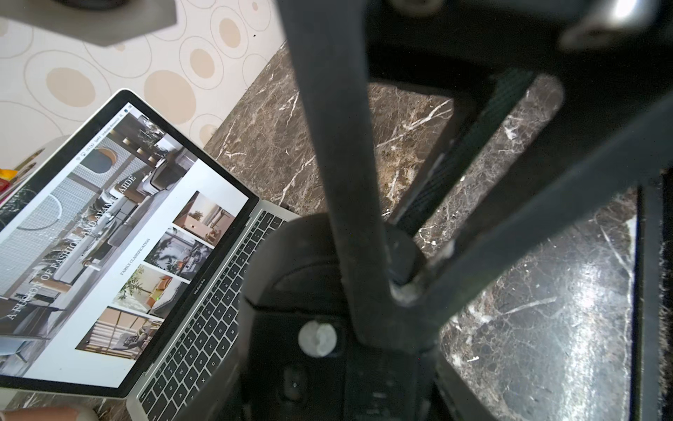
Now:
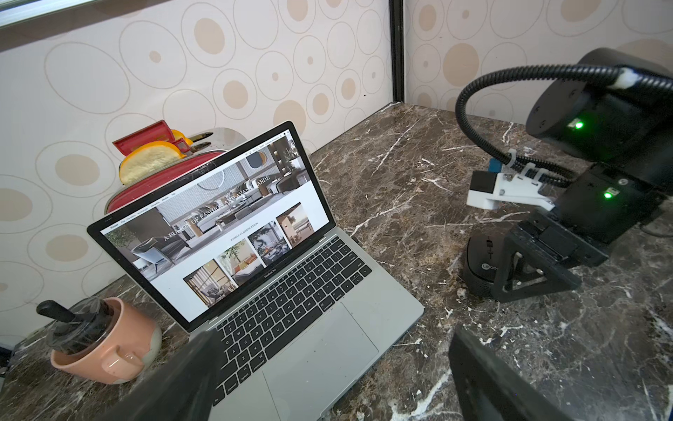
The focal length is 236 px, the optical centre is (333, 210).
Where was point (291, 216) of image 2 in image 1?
[194, 211]
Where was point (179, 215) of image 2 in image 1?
[15, 279]
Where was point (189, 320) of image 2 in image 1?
[117, 385]
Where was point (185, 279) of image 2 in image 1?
[79, 347]
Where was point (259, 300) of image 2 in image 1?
[196, 323]
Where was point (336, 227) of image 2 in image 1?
[261, 201]
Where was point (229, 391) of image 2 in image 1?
out of view
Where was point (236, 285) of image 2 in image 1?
[160, 320]
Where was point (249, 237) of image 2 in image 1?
[147, 259]
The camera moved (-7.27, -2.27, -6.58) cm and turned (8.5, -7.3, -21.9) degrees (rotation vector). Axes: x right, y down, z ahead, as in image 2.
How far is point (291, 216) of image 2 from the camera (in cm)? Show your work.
In image 1: (194, 211)
Lens distortion: small
Without the rotation = (194, 211) rotated by (-8.5, 7.3, 21.9) degrees = (234, 201)
Shift in x = 234 - 291 = -57 px
Pixels from centre = 234 - 333 = -99 px
Depth = (focal length * move right - pixels from centre * move ahead) / shift = (236 * (-7.27) - (-99) * (-6.58)) / (-57) = (-1715.72 - 651.42) / (-57) = -2367.14 / (-57) = 41.5 cm
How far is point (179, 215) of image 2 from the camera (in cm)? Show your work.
In image 1: (15, 279)
Lens distortion: small
Without the rotation = (15, 279) rotated by (-8.5, 7.3, 21.9) degrees = (75, 200)
Shift in x = 75 - 179 = -104 px
Pixels from centre = 75 - 333 = -258 px
Depth = (focal length * move right - pixels from centre * move ahead) / shift = (236 * (-7.27) - (-258) * (-6.58)) / (-104) = (-1715.72 - 1697.64) / (-104) = -3413.36 / (-104) = 32.8 cm
